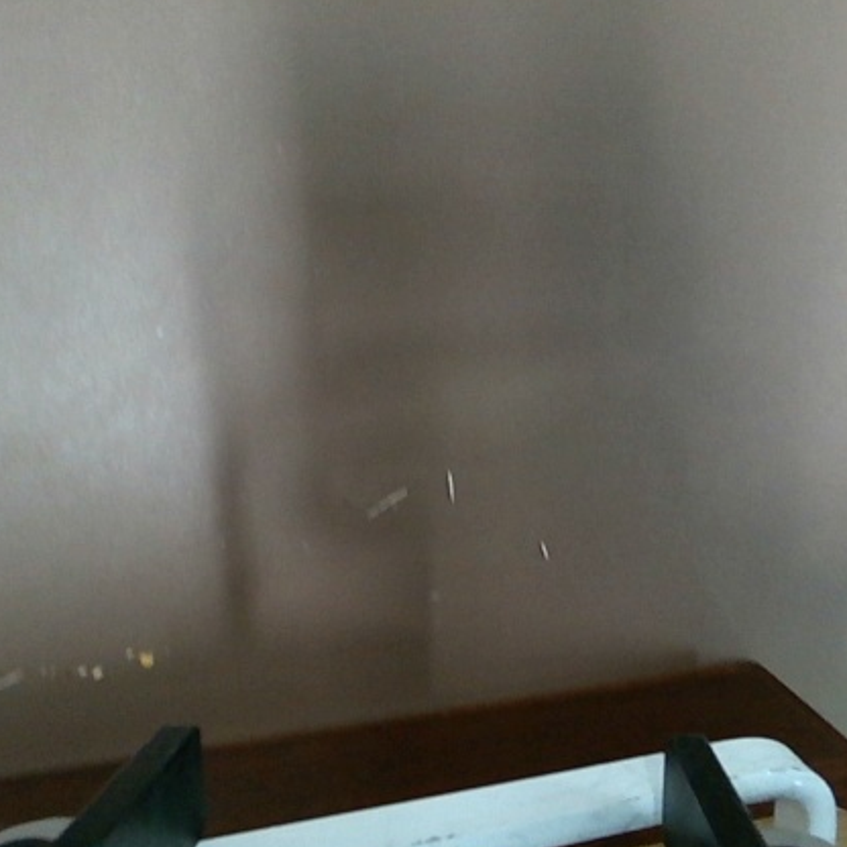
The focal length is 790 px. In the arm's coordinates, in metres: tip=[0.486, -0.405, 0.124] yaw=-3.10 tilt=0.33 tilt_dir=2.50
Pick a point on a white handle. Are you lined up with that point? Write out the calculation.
White handle: pixel (499, 835)
Where the gripper would land: (360, 526)
Error right in the picture: about 0.010 m
Error up in the picture: about -0.014 m
Picture right, in the arm's axes = (cos(yaw), sin(yaw)) = (cos(-3.10), sin(-3.10)) = (-0.999, -0.042)
Picture up, in the arm's axes = (-sin(yaw), cos(yaw)) = (0.042, -0.999)
Move = error right * picture right + error up * picture up = 0.010 * (-0.999, -0.042) + (-0.014) * (0.042, -0.999) = (-0.011, 0.014) m
Goal = tip + move = (0.486, -0.405) + (-0.011, 0.014) = (0.475, -0.391) m
Distance to move = sqrt((-0.011)^2 + 0.014^2) = 0.018 m
Lined up (within 0.02 m)? 0.018 < 0.02, so yes
